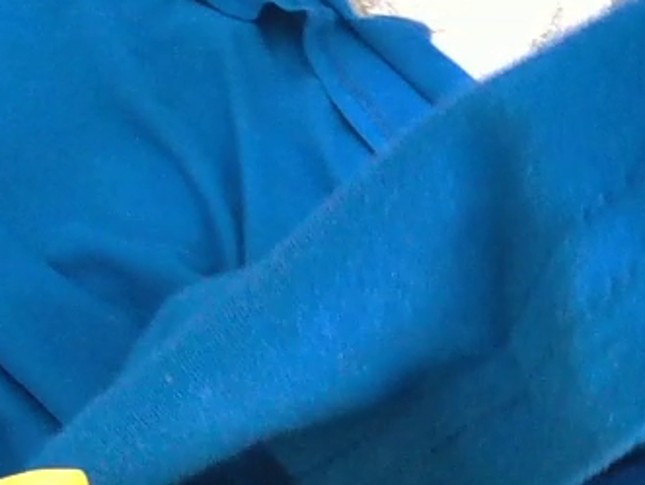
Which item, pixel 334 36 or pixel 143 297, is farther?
pixel 334 36

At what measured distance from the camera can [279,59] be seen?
1.260ft

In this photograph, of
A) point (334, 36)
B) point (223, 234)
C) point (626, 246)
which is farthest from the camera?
point (334, 36)

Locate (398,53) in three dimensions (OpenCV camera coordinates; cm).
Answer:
(3.9, -9.7, 39.0)

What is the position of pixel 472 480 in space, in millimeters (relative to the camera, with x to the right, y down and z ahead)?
(18, 29, 93)

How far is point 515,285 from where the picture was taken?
8.2 centimetres

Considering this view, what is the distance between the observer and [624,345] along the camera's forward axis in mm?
74

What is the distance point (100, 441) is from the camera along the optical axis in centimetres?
9.2

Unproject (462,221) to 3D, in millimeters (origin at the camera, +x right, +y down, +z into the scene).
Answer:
(15, -2, 82)

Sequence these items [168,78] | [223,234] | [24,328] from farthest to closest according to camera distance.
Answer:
[168,78] → [223,234] → [24,328]

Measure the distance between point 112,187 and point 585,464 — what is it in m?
0.28

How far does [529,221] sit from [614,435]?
0.077ft

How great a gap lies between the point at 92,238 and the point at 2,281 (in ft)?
0.12

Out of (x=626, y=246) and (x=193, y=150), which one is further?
(x=193, y=150)

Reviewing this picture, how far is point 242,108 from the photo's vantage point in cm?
34.9

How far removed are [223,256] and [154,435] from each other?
0.23 m

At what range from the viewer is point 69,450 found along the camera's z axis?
93 millimetres

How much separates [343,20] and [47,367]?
230 mm

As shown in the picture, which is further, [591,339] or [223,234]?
[223,234]

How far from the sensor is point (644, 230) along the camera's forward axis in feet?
0.24

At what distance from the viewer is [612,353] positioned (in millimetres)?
75

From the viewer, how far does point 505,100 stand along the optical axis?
0.08 meters
